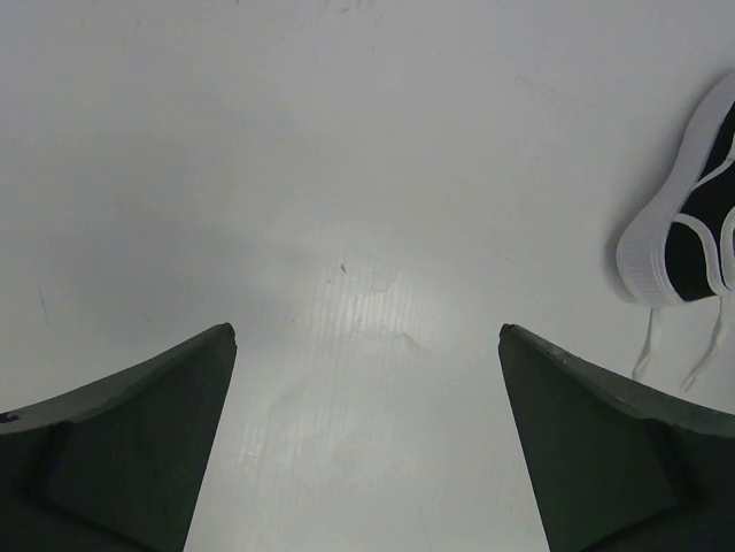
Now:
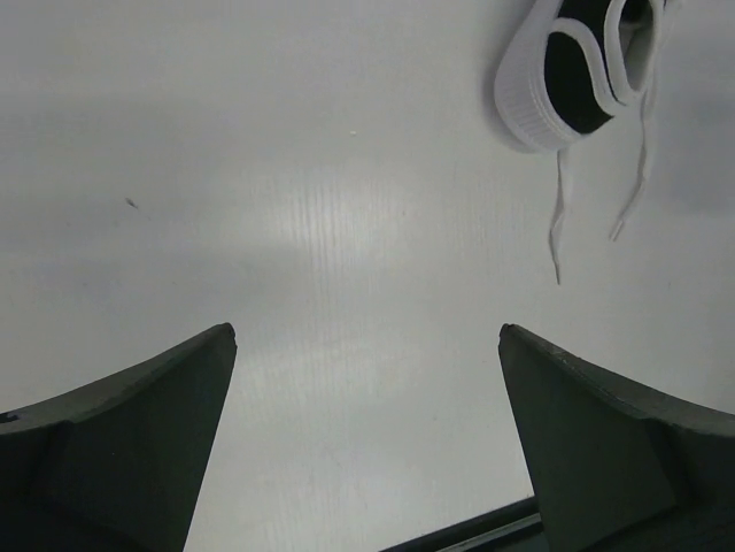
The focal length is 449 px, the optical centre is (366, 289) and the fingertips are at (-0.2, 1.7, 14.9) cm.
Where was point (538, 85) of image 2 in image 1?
[659, 256]
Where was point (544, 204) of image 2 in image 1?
[633, 347]
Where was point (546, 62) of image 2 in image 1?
[667, 242]
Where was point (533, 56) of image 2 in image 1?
[657, 235]
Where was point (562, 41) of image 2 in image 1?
[683, 231]
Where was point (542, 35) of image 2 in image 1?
[666, 221]
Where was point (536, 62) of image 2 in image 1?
[659, 240]
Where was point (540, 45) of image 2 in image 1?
[664, 228]
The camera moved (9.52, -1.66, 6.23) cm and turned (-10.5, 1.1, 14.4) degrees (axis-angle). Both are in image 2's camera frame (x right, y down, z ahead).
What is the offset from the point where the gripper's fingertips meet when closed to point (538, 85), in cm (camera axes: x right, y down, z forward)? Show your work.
Same point in image 1: (659, 256)
Lens distortion: small
Without the rotation = (659, 256) rotated by (10.5, -1.1, -14.4) degrees = (632, 98)
Parallax in x = 632 - 538 = 94 px
Pixels from centre = 632 - 366 = 266 px
Depth = (focal length * move right - pixels from centre * move ahead) / parallax = (449 * 9.52 - 266 * 6.23) / 94 = (4274.48 - 1657.18) / 94 = 2617.3 / 94 = 27.8 cm
Right of the camera ≈ 10.9 cm
Down from the camera ≈ -12.9 cm
Offset = (right, down, depth) - fingertips = (10.9, -12.9, 27.8) - (-0.2, 1.7, 14.9) = (11.1, -14.6, 12.9) cm
If I closed now, would that point be between the fingertips? no
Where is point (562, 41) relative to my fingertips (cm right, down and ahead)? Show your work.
Same point in image 1: (683, 231)
Lens distortion: small
Without the rotation = (683, 231) rotated by (10.5, -1.1, -14.4) degrees = (652, 65)
Parallax in x = 652 - 562 = 90 px
Pixels from centre = 652 - 366 = 286 px
Depth = (focal length * move right - pixels from centre * move ahead) / parallax = (449 * 9.52 - 286 * 6.23) / 90 = (4274.48 - 1781.78) / 90 = 2492.7 / 90 = 27.7 cm
Right of the camera ≈ 12.4 cm
Down from the camera ≈ -15.6 cm
Offset = (right, down, depth) - fingertips = (12.4, -15.6, 27.7) - (-0.2, 1.7, 14.9) = (12.6, -17.3, 12.8) cm
If I closed now, would that point be between the fingertips? no
